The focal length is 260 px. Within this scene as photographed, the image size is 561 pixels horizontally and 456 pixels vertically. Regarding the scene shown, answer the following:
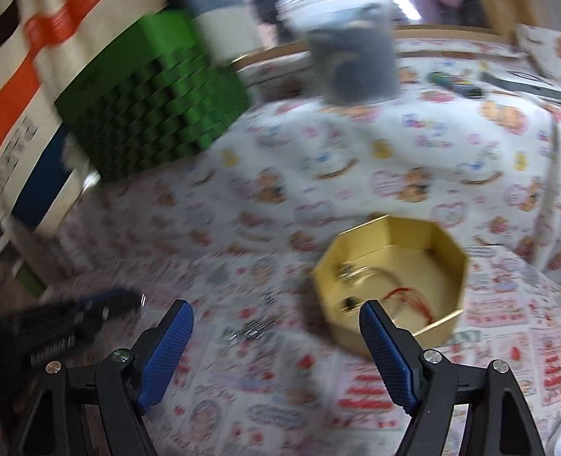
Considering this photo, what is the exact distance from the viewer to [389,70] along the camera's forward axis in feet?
0.543

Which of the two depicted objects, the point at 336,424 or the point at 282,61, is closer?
the point at 336,424

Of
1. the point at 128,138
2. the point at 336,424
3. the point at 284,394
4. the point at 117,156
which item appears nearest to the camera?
the point at 336,424

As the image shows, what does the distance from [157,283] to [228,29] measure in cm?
30.6

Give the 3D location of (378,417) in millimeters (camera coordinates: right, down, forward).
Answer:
(67, 127, 131)

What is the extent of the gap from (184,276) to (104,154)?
177 mm

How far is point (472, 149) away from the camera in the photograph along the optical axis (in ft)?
0.506

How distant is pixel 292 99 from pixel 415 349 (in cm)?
25.3

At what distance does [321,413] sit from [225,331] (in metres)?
0.120

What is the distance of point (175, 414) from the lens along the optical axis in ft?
0.543

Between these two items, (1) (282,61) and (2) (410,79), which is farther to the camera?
(1) (282,61)

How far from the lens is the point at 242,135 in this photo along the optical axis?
214 millimetres

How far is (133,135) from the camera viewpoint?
20.6cm

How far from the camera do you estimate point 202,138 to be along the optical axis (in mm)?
202

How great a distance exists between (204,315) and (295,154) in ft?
0.596

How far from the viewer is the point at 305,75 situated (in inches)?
10.14

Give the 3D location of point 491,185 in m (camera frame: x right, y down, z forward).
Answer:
(0.183, -0.037, 0.167)

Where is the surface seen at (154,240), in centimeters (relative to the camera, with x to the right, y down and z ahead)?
(-18.5, 1.8, 34.8)

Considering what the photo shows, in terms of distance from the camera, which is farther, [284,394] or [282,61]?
[282,61]

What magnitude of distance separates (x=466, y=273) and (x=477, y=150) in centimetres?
9.5

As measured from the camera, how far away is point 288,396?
164 millimetres

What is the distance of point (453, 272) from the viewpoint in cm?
18.8

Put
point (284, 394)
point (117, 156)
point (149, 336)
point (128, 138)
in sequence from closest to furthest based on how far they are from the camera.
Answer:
point (149, 336) < point (284, 394) < point (128, 138) < point (117, 156)
